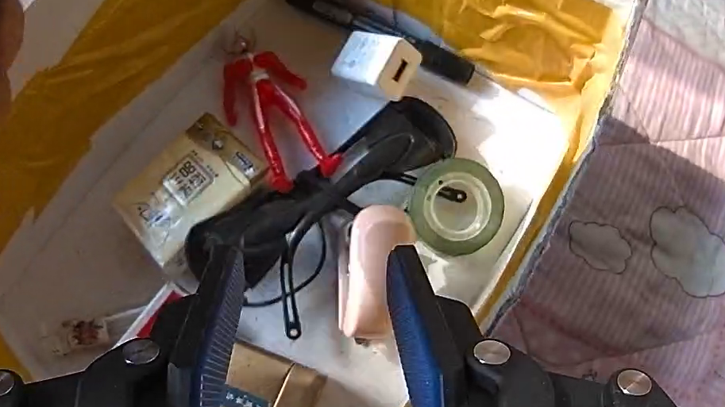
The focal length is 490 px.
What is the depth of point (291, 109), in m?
0.268
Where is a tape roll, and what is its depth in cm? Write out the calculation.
Pixel: (454, 228)
Endpoints: (436, 164), (478, 249)
Apparent span = sqrt((478 - 436)^2 + (249 - 164)^2) = 95 px
Physical span: about 4.7 cm
Distance = focal length * physical span / apparent span = 490 * 4.7 / 95 = 24.2 cm
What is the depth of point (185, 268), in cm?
22.8
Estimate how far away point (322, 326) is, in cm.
22.5
